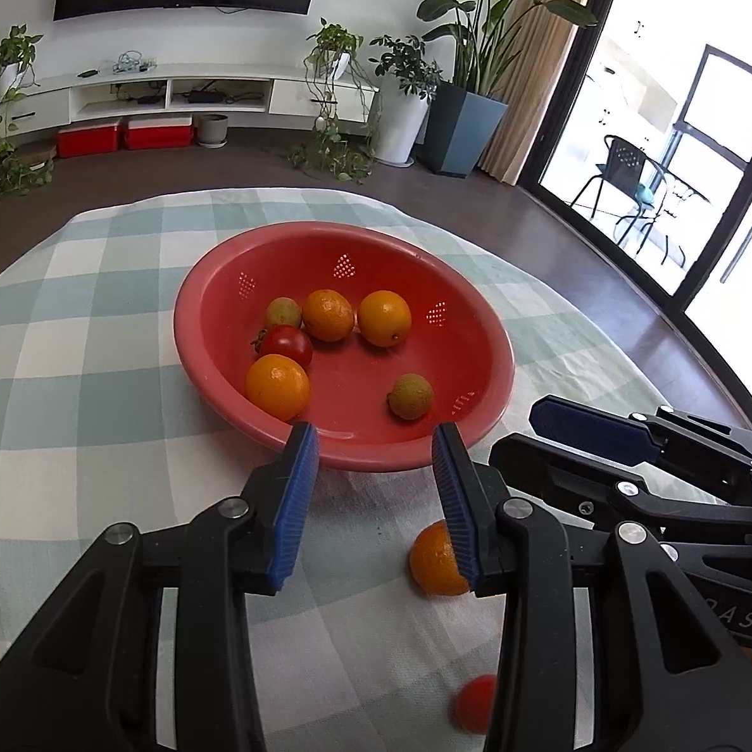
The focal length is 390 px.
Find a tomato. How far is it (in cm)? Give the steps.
Pixel: (289, 342)
Opposite edges: (260, 336), (312, 351)
Size in pixels = sqrt((312 - 260)^2 + (351 - 336)^2) = 54 px
Physical size: about 3.3 cm
Depth = focal length * physical size / size in pixels = 390 * 3.3 / 54 = 23.8 cm
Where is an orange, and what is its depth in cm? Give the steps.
Pixel: (275, 382)
Opposite edges: (250, 367), (306, 404)
Size in pixels = sqrt((306 - 250)^2 + (404 - 367)^2) = 67 px
Physical size: about 3.5 cm
Depth = focal length * physical size / size in pixels = 390 * 3.5 / 67 = 20.4 cm
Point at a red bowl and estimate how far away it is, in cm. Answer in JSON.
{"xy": [457, 344], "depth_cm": 25.8}
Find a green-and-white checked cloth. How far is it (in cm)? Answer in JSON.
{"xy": [54, 419], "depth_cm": 16.4}
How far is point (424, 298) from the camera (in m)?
0.284
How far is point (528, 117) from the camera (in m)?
2.041
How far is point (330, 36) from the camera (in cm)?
145.8
